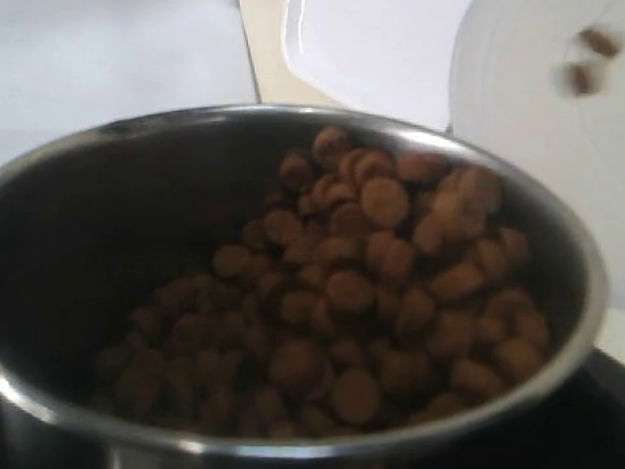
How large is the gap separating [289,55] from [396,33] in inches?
4.79

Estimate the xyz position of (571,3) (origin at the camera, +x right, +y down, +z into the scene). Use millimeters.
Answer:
(57, -51, 147)

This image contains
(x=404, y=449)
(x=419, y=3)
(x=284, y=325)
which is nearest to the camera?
(x=404, y=449)

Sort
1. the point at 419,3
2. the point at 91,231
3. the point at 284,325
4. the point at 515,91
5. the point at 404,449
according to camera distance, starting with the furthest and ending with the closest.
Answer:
the point at 419,3 > the point at 515,91 > the point at 91,231 > the point at 284,325 > the point at 404,449

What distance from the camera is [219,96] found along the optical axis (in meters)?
0.558

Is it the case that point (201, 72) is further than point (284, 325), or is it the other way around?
point (201, 72)

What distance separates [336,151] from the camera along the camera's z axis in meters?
0.135

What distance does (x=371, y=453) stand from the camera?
0.219 ft

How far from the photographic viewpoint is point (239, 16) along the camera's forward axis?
1.902 ft

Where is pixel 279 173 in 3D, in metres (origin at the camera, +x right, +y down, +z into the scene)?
(-0.007, -0.013, 0.140)

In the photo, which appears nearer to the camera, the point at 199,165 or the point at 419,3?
the point at 199,165

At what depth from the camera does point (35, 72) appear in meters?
0.490

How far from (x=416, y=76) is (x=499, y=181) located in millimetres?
293

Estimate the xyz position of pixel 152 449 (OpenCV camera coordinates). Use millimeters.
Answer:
(-16, 21, 64)

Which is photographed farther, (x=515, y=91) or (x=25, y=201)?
(x=515, y=91)

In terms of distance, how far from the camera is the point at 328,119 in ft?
0.445

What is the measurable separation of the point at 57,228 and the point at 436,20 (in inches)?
12.04

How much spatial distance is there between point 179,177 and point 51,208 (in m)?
0.027

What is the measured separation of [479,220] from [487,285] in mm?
12

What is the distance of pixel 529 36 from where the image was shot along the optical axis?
150 mm

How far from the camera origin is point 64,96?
19.60 inches

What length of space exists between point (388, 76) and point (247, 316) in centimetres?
33.7

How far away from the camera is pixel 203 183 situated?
0.137 metres
